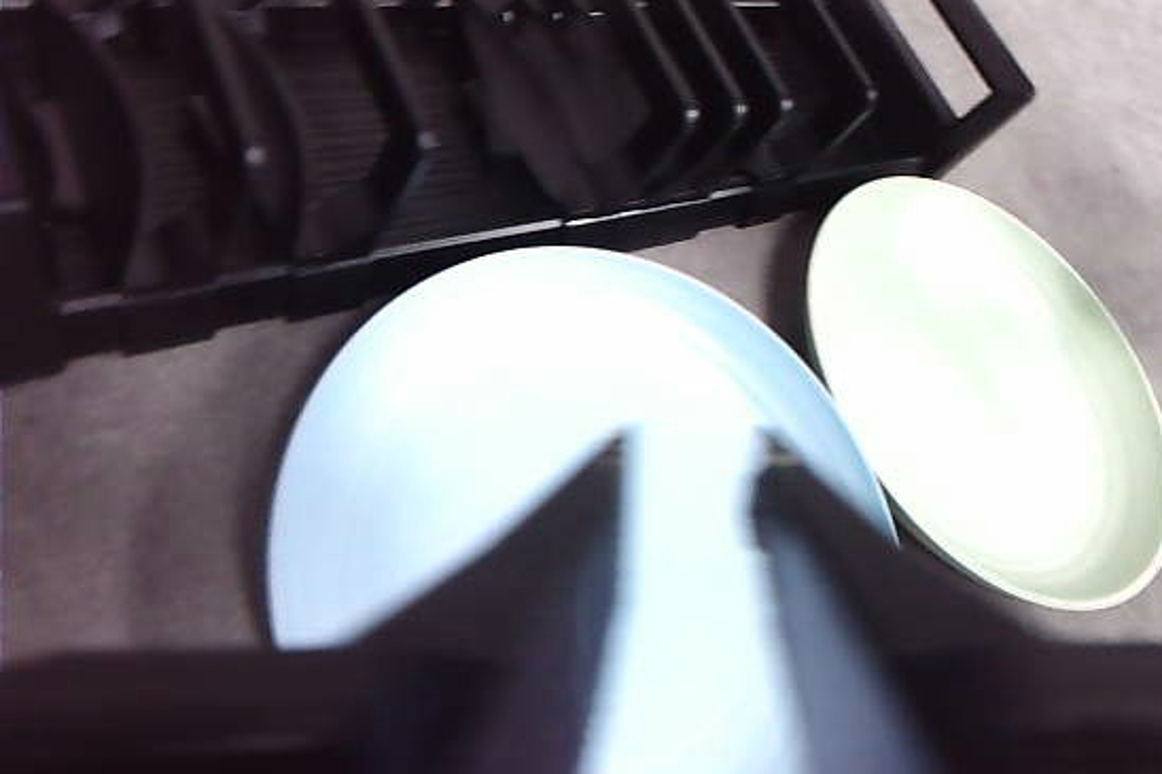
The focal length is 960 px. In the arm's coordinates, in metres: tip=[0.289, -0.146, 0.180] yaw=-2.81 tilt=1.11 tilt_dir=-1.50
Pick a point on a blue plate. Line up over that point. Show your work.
Blue plate: pixel (533, 416)
Spot straight below the gripper: (393, 743)
Error right in the picture ≈ 0.025 m
Error up in the picture ≈ 0.100 m
Picture right, in the arm's axes = (cos(yaw), sin(yaw)) = (cos(-2.81), sin(-2.81)) = (-0.946, -0.326)
Picture up, in the arm's axes = (-sin(yaw), cos(yaw)) = (0.326, -0.946)
Move = error right * picture right + error up * picture up = 0.025 * (-0.946, -0.326) + 0.100 * (0.326, -0.946) = (0.009, -0.103) m
Target = tip + move = (0.289, -0.146) + (0.009, -0.103) = (0.298, -0.249) m
Distance to move = sqrt(0.009^2 + (-0.103)^2) = 0.103 m
Lined up already (within 0.02 m)? 0.103 >= 0.02, so no
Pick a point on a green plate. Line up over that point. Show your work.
Green plate: pixel (987, 372)
Spot straight below the gripper: (393, 743)
Error right in the picture ≈ 0.237 m
Error up in the picture ≈ 0.181 m
Picture right, in the arm's axes = (cos(yaw), sin(yaw)) = (cos(-2.81), sin(-2.81)) = (-0.946, -0.326)
Picture up, in the arm's axes = (-sin(yaw), cos(yaw)) = (0.326, -0.946)
Move = error right * picture right + error up * picture up = 0.237 * (-0.946, -0.326) + 0.181 * (0.326, -0.946) = (-0.165, -0.248) m
Target = tip + move = (0.289, -0.146) + (-0.165, -0.248) = (0.124, -0.394) m
Distance to move = sqrt((-0.165)^2 + (-0.248)^2) = 0.298 m
Lined up already (within 0.02 m)? 0.298 >= 0.02, so no
